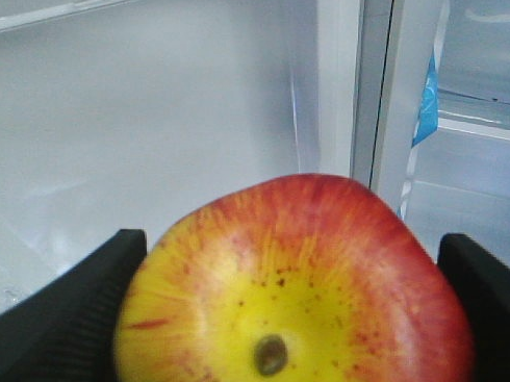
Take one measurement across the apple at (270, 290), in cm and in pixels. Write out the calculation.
True size ≈ 5.9 cm
Edge pixels: (128, 290), (452, 290)
Size in pixels = 452 - 128 = 324 px
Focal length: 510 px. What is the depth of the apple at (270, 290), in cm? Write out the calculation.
Distance = focal length * true size / size in pixels = 510 * 5.9 / 324 = 9.3 cm
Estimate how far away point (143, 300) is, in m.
0.09
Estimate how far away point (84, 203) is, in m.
0.40
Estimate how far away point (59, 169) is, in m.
0.37
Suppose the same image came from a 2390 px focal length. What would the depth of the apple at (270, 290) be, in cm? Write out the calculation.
Distance = focal length * true size / size in pixels = 2390 * 5.9 / 324 = 43.5 cm
